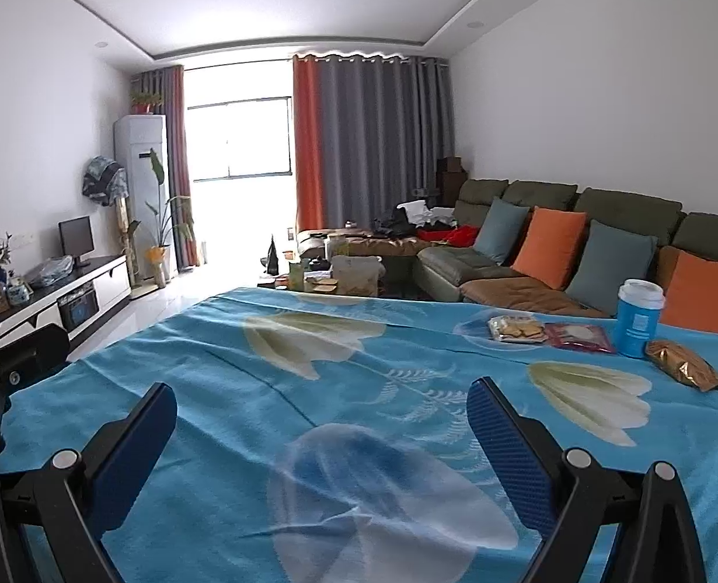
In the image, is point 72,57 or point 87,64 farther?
point 87,64

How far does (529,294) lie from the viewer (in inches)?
58.91

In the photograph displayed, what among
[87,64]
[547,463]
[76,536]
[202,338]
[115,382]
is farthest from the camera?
[87,64]

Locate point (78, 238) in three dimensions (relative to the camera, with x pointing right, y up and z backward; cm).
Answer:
(-214.4, 40.9, -212.5)

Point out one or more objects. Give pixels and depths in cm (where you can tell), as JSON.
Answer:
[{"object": "sofa", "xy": [580, 255], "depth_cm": 152.2}, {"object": "blue-clothed table", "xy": [317, 395], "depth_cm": 27.1}, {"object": "clear cracker pack", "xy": [516, 330]}, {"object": "red wrapper", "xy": [577, 338], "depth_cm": 34.6}, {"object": "gold snack packet", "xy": [686, 373]}]

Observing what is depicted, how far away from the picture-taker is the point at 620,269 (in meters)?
1.20

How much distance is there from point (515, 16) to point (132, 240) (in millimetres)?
3915

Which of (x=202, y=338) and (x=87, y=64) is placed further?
(x=87, y=64)

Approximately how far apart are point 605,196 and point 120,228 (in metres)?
3.64

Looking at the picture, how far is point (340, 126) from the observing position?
3.48 m

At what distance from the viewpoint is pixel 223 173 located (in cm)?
362.5

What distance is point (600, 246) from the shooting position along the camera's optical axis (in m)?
1.32

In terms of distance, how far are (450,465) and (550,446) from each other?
13.9 cm

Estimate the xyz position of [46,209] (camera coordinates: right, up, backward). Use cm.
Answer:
(-221.3, 58.9, -179.7)

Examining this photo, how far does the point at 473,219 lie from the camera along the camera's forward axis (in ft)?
8.72

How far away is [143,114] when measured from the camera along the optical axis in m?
2.82

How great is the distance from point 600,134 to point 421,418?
219.3cm

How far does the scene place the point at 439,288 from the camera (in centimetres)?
207.4
